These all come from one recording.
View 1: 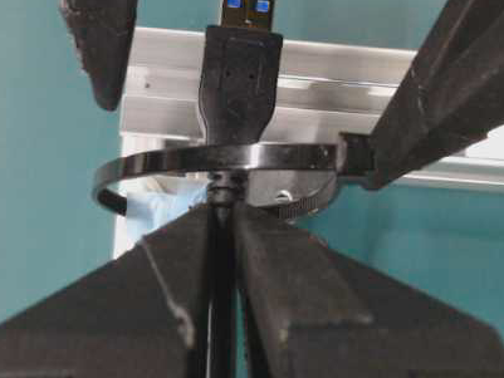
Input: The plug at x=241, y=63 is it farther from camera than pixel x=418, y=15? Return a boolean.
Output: False
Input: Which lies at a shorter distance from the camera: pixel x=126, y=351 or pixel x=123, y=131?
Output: pixel x=126, y=351
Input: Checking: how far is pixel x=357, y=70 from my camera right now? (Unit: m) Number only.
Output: 0.211
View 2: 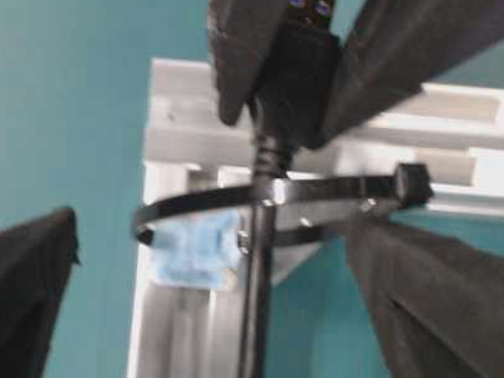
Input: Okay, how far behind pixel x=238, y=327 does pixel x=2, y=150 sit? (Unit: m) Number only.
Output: 0.034
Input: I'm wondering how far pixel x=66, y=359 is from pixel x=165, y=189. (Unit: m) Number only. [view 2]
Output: 0.055
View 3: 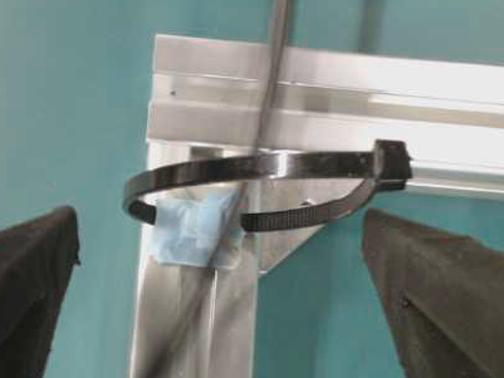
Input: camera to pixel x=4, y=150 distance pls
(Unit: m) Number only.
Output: 0.225
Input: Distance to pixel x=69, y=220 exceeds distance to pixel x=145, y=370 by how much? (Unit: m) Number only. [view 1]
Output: 0.148
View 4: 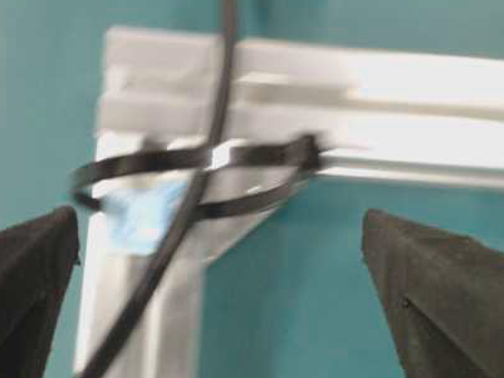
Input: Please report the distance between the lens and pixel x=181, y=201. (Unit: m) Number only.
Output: 0.204
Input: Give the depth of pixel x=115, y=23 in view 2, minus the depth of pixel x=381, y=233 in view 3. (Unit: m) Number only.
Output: 0.104
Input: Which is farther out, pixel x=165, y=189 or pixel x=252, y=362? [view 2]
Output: pixel x=165, y=189
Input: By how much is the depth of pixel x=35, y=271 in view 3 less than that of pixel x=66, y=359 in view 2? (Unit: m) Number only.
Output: 0.098
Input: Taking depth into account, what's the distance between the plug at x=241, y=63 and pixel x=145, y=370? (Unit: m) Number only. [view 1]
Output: 0.092
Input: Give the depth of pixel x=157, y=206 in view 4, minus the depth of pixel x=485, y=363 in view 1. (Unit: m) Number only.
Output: 0.126
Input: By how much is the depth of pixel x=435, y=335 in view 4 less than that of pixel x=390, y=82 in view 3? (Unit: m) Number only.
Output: 0.087
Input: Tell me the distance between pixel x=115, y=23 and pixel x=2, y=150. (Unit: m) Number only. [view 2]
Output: 0.052
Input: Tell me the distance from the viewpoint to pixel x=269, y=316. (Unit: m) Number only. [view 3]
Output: 0.222
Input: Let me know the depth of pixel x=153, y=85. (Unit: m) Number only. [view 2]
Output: 0.212
